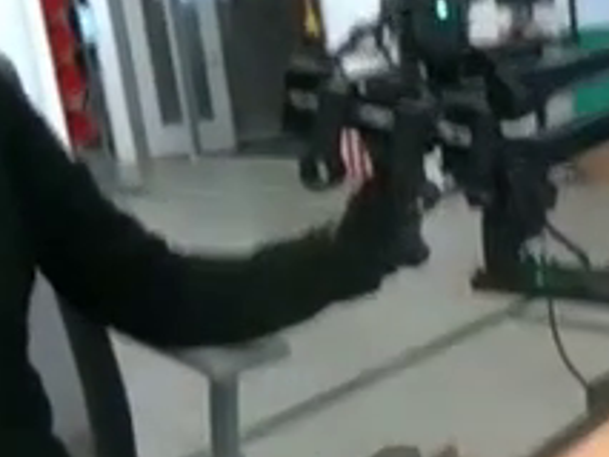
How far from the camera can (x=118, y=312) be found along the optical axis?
887mm

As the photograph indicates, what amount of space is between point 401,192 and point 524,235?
170 millimetres

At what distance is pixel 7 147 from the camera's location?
0.857 m

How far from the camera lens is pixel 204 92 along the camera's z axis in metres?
5.010

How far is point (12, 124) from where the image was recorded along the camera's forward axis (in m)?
0.863

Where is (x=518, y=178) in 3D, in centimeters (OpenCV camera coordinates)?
(20.5, -5.0, 88.1)

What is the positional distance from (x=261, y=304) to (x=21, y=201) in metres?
0.215

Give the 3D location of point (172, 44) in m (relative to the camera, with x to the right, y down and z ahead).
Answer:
(-0.612, -0.905, 4.991)

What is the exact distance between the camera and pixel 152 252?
88.1 centimetres

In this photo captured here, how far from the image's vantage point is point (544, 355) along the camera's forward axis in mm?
770

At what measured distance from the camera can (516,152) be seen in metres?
0.877

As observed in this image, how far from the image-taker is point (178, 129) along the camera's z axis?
198.63 inches

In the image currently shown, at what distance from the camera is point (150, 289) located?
0.872m

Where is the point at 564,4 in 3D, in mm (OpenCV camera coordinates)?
(1287, -1126, 4552)
